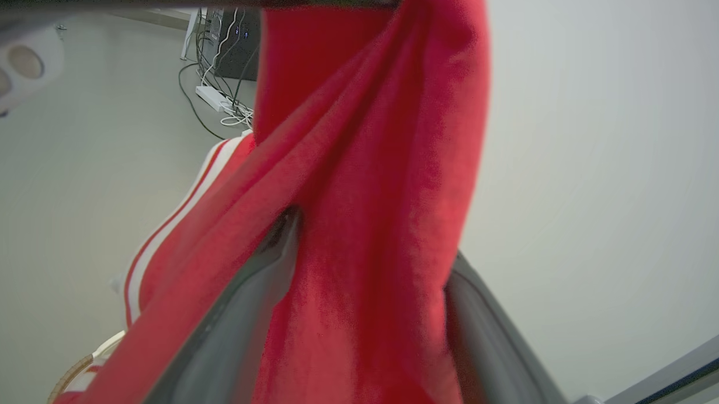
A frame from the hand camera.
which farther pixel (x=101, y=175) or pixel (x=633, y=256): pixel (x=101, y=175)
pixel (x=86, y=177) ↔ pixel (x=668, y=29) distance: 123.6 centimeters
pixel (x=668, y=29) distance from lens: 38.7 centimeters
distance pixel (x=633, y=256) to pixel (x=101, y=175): 120.8 centimeters
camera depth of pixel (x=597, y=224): 48.9 centimeters
